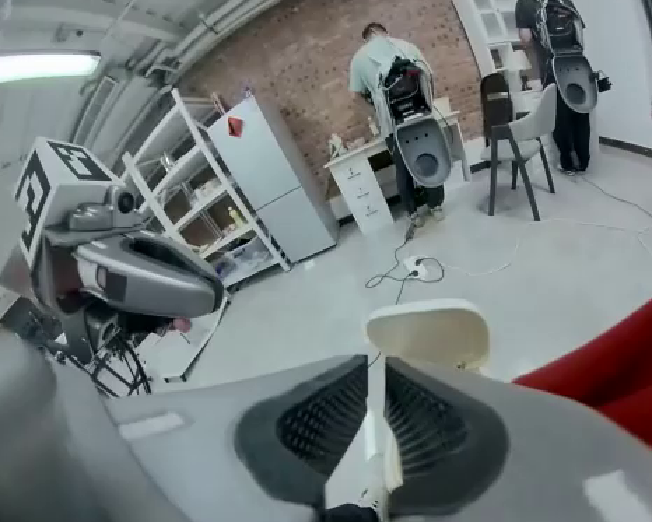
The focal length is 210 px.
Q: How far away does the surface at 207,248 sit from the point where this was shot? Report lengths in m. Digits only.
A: 2.30
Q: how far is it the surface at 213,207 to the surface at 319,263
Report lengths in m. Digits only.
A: 1.68
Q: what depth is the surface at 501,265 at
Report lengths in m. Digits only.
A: 0.87
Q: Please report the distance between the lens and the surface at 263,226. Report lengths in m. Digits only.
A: 2.08
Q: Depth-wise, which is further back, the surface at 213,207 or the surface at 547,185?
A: surface at 213,207
